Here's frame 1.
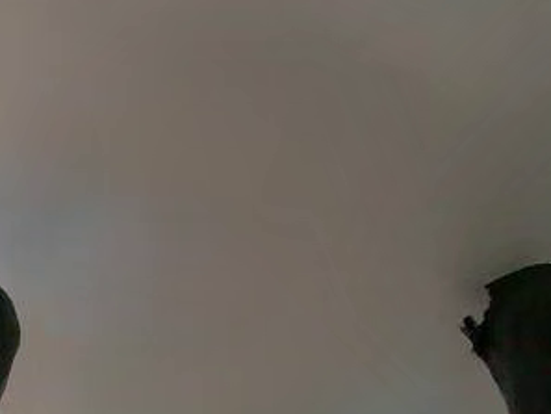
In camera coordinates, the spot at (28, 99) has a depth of 3.5 in.
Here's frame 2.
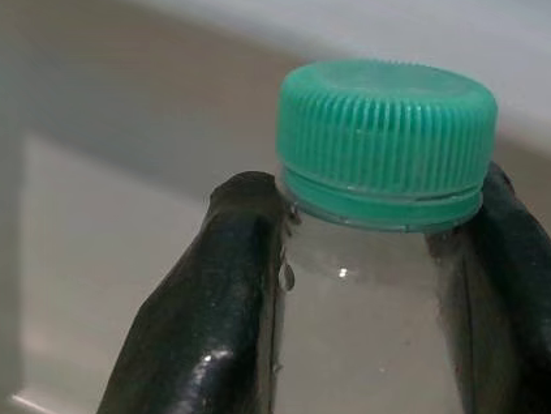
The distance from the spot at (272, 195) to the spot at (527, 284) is 1.5 in.
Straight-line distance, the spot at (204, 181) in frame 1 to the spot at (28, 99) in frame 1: 0.9 in.
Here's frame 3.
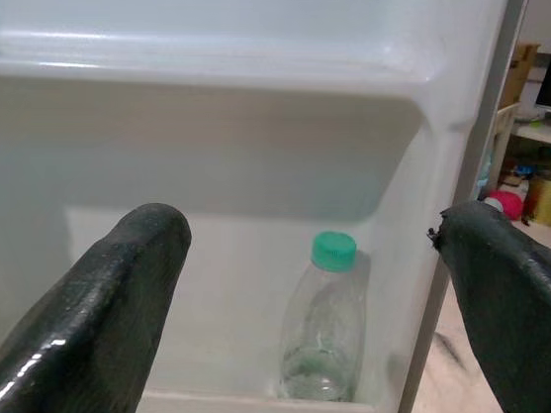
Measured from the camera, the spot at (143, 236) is 3.1 in away.
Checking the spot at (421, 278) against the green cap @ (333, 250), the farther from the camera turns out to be the green cap @ (333, 250).
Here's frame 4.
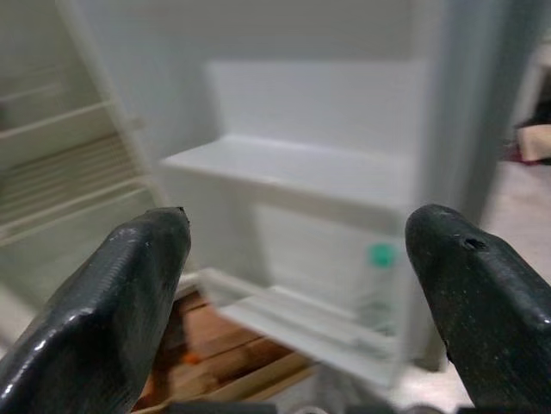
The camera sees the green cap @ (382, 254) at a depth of 16.4 in.
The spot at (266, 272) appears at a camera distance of 23.5 in.
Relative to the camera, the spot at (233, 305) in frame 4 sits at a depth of 22.7 in.
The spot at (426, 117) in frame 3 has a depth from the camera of 7.0 in.
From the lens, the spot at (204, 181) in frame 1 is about 3.7 in away.
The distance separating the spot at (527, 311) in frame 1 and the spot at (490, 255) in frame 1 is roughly 0.4 in.
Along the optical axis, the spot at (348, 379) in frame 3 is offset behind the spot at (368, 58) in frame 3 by 1.8 in.
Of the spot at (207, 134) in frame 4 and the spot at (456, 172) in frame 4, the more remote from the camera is the spot at (207, 134) in frame 4.
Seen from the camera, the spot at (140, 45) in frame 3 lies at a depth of 9.0 in.
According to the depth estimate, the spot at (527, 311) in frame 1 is 3.7 in from the camera.
